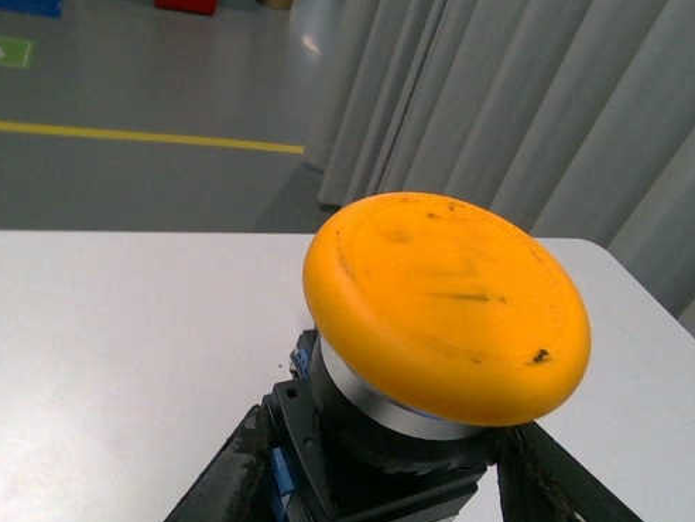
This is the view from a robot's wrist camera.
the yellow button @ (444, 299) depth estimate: 0.07 m.
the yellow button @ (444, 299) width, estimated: 0.04 m.
